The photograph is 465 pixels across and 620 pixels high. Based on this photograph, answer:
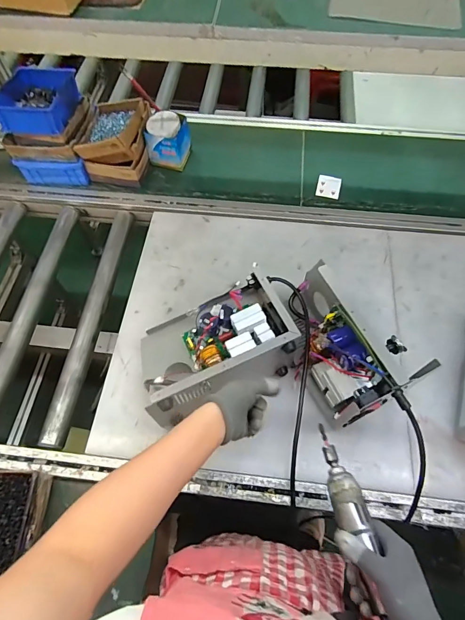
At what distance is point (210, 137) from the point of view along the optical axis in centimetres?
107.1

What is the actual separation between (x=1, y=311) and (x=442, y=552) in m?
1.72

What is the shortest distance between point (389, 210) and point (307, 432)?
0.59 m

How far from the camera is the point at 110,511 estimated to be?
0.38 m

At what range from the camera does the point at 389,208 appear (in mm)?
931

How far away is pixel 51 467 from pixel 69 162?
0.71 metres

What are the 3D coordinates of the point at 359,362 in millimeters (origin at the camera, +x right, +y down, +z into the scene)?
(211, 87, 616)

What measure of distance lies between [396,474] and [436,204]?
0.65 metres

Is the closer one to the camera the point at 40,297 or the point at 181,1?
the point at 181,1

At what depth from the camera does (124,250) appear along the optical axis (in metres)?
0.94

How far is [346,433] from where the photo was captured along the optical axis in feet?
2.25

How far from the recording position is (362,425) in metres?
0.69

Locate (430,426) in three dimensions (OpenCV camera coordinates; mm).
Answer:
(372, 219, 697)

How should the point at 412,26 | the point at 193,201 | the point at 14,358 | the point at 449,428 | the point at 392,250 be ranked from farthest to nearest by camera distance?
the point at 193,201 → the point at 392,250 → the point at 14,358 → the point at 449,428 → the point at 412,26

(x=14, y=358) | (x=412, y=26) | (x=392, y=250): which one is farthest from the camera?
(x=392, y=250)

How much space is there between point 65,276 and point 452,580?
70.95 inches

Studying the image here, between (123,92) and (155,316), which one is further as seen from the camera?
(123,92)

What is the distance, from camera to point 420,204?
0.92 meters

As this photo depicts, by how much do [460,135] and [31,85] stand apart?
3.823 ft

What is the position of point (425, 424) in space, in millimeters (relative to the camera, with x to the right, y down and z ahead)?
(365, 217, 703)

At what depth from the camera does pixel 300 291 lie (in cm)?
75.6

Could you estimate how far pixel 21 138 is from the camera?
900 millimetres
